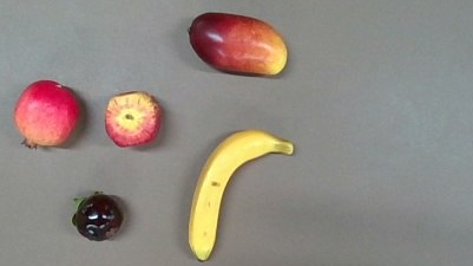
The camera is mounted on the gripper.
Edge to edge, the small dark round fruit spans 0.061 m.
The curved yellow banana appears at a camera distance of 0.570 m.
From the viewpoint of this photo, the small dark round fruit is 0.576 m away.
